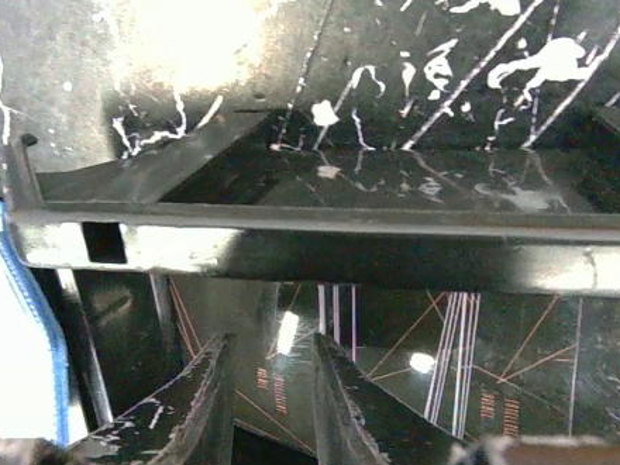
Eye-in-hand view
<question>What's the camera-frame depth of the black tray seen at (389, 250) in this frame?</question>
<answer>I'd say 73 millimetres.</answer>
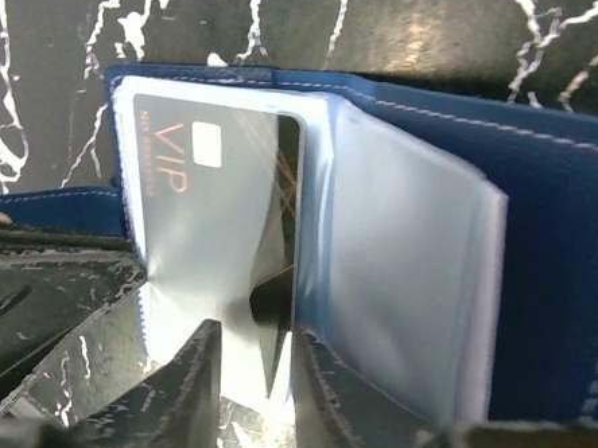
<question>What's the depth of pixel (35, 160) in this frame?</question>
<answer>I'd say 197 millimetres.</answer>
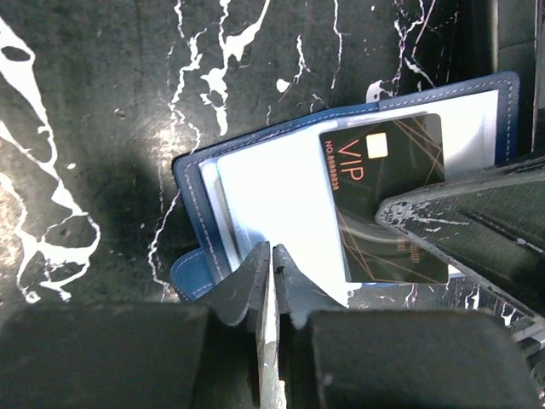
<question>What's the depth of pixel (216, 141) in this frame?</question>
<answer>I'd say 141 millimetres.</answer>
